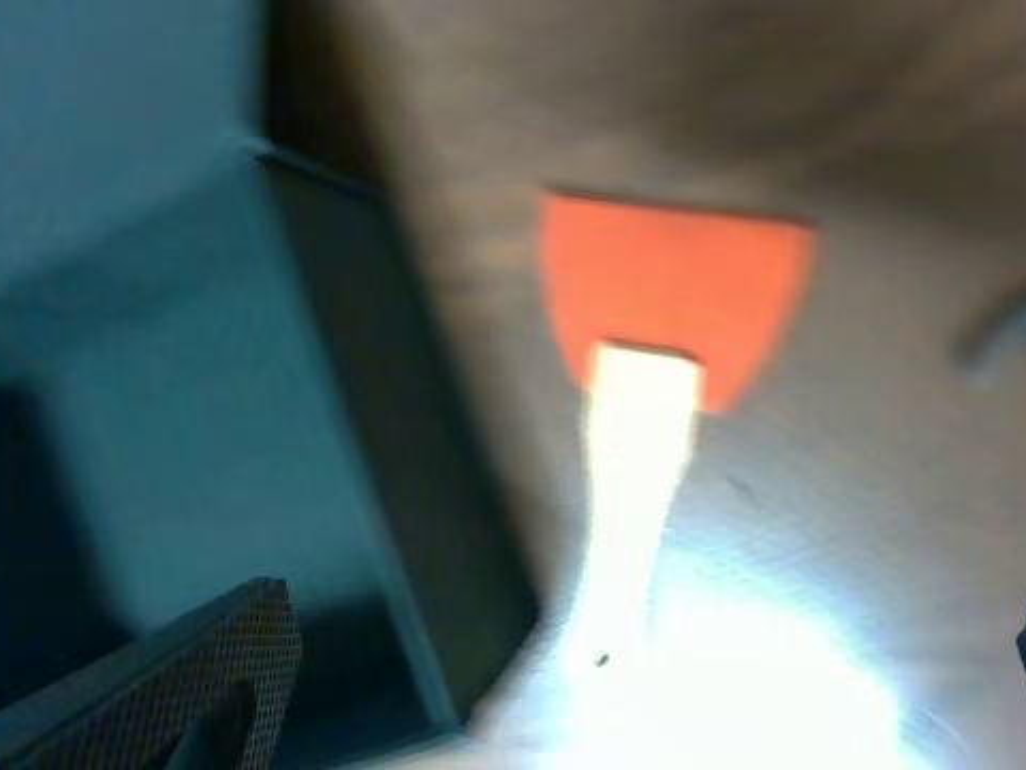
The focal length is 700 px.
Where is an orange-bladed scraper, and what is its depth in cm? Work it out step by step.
Pixel: (674, 285)
Endpoints: (629, 657), (681, 211)
Size in the image = sqrt((681 - 629)**2 + (657 - 211)**2) = 449 px
Real size ~ 16.9 cm
Distance from the camera = focal length * real size / size in the image = 700 * 16.9 / 449 = 26.3 cm
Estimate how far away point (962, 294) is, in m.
0.237
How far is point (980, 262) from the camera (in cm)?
23.5
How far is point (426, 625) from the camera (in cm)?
19.8
